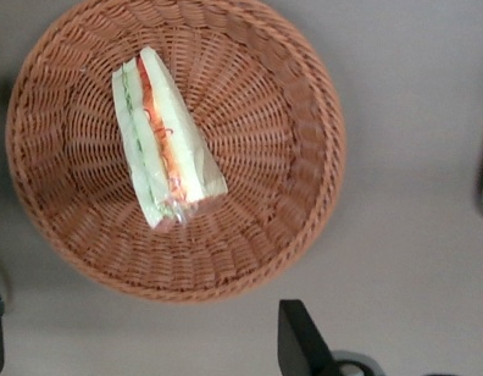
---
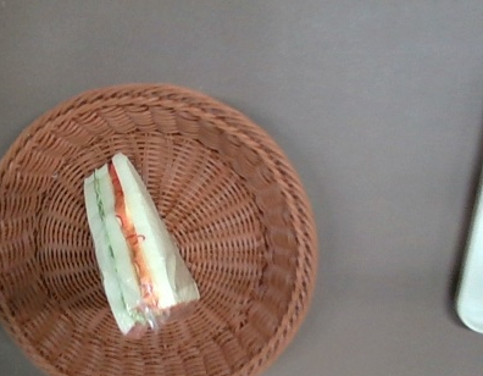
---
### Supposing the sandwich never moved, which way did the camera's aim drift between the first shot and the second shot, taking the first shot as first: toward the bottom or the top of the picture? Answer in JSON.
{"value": "the top"}

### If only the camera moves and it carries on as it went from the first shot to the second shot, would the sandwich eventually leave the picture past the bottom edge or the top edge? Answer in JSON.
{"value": "the bottom edge"}

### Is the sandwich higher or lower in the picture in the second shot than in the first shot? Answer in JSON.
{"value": "lower"}

